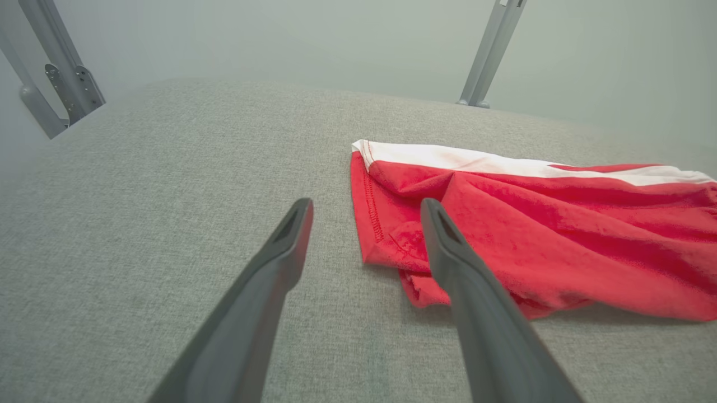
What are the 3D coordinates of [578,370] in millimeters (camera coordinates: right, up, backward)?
(120, -98, -144)

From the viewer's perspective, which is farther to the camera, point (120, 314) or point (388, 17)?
point (388, 17)

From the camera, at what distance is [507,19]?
0.59 meters

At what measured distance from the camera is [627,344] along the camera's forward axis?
0.511ft

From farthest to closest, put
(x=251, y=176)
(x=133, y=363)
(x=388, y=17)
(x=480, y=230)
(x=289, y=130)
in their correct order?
(x=388, y=17) → (x=289, y=130) → (x=251, y=176) → (x=480, y=230) → (x=133, y=363)

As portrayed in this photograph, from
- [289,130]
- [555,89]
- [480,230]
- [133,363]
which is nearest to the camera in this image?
[133,363]

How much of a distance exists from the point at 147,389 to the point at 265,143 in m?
0.19

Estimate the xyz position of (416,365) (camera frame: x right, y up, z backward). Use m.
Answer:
(0.029, -0.089, -0.139)

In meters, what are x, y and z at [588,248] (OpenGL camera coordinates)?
(0.168, -0.040, -0.197)

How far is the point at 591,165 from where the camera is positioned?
0.29m

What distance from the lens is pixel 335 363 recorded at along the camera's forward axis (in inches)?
5.35

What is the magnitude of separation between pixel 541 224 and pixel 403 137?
145mm

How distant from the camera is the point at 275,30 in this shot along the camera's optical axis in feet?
1.92

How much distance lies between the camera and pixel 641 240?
0.615ft

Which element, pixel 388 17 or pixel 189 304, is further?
pixel 388 17

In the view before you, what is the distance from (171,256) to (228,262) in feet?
0.12

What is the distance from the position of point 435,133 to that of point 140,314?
11.17 inches

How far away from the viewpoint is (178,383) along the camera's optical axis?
0.05m

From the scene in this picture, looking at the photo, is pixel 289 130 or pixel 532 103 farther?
pixel 532 103

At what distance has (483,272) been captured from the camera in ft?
0.24

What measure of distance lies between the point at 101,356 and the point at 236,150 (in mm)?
165

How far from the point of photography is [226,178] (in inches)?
8.41

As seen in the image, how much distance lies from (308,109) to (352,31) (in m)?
0.40
